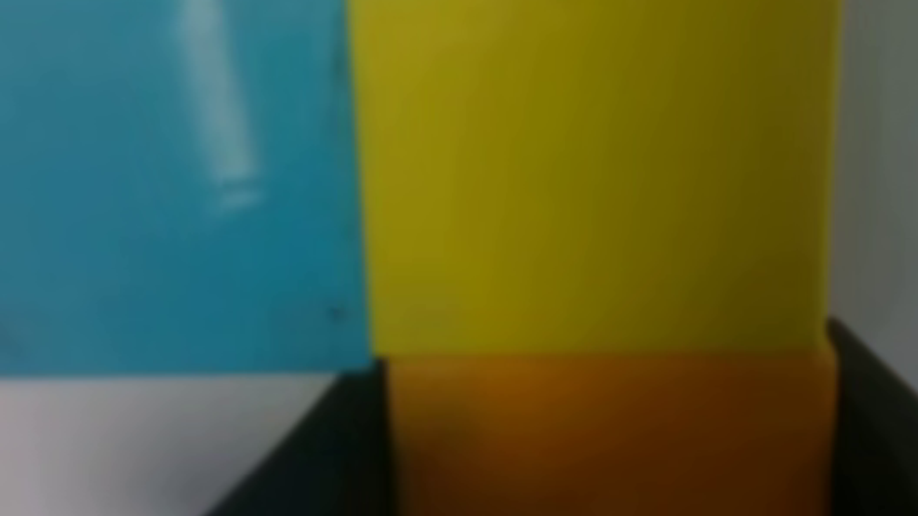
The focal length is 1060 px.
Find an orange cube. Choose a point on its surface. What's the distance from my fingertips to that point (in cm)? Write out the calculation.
Where the fingertips would meet: at (581, 377), depth ~ 12.0 cm
Orange cube: at (607, 442), depth ~ 10.2 cm
Ahead = object depth - fingertip depth = 10.2 - 12.0 = -1.8 cm
Right of the fingertips ~ 0.2 cm
Down from the fingertips ~ 0.2 cm
Distance = sqrt(ahead**2 + right**2 + down**2) = sqrt((-1.8)**2 + 0.2**2 + 0.2**2) = 1.8 cm
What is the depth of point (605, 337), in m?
0.099
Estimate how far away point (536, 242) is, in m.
0.096
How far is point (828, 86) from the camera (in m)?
0.092
